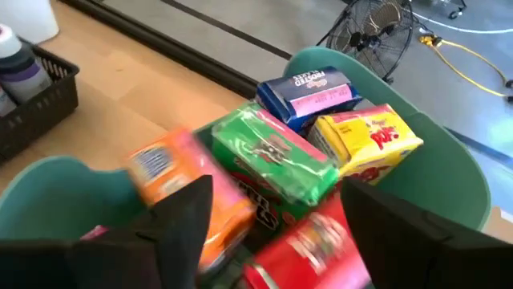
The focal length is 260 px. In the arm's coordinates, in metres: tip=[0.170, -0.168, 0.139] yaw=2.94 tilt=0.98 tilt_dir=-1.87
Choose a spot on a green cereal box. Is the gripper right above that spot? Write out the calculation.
Green cereal box: pixel (282, 171)
Going straight down, the gripper lands at: (240, 261)
Gap right in the picture ~ 0.011 m
Gap up in the picture ~ 0.027 m
Picture right, in the arm's axes = (cos(yaw), sin(yaw)) = (cos(2.94), sin(2.94)) = (-0.980, 0.200)
Picture up, in the arm's axes = (-sin(yaw), cos(yaw)) = (-0.200, -0.980)
Move = gap right * picture right + gap up * picture up = 0.011 * (-0.980, 0.200) + 0.027 * (-0.200, -0.980) = (-0.016, -0.024) m
Goal = tip + move = (0.170, -0.168) + (-0.016, -0.024) = (0.154, -0.192) m
Length of the move = sqrt((-0.016)**2 + (-0.024)**2) = 0.029 m
Lined up (within 0.02 m)? 0.029 >= 0.02, so no
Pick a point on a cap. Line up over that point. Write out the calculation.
Cap: pixel (13, 48)
Going straight down, the gripper lands at: (240, 261)
Gap right in the picture ~ -0.206 m
Gap up in the picture ~ 0.141 m
Picture right, in the arm's axes = (cos(yaw), sin(yaw)) = (cos(2.94), sin(2.94)) = (-0.980, 0.200)
Picture up, in the arm's axes = (-sin(yaw), cos(yaw)) = (-0.200, -0.980)
Move = gap right * picture right + gap up * picture up = -0.206 * (-0.980, 0.200) + 0.141 * (-0.200, -0.980) = (0.174, -0.179) m
Goal = tip + move = (0.170, -0.168) + (0.174, -0.179) = (0.344, -0.347) m
Length of the move = sqrt(0.174**2 + (-0.179)**2) = 0.250 m
Already lined up (within 0.02 m)? 0.250 >= 0.02, so no
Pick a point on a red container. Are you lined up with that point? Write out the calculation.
Red container: pixel (310, 260)
Going straight down, the gripper lands at: (240, 261)
Gap right in the picture ~ 0.025 m
Gap up in the picture ~ -0.020 m
Picture right, in the arm's axes = (cos(yaw), sin(yaw)) = (cos(2.94), sin(2.94)) = (-0.980, 0.200)
Picture up, in the arm's axes = (-sin(yaw), cos(yaw)) = (-0.200, -0.980)
Move = gap right * picture right + gap up * picture up = 0.025 * (-0.980, 0.200) + (-0.020) * (-0.200, -0.980) = (-0.021, 0.025) m
Goal = tip + move = (0.170, -0.168) + (-0.021, 0.025) = (0.149, -0.143) m
Length of the move = sqrt((-0.021)**2 + 0.025**2) = 0.033 m
Lined up (within 0.02 m)? 0.033 >= 0.02, so no
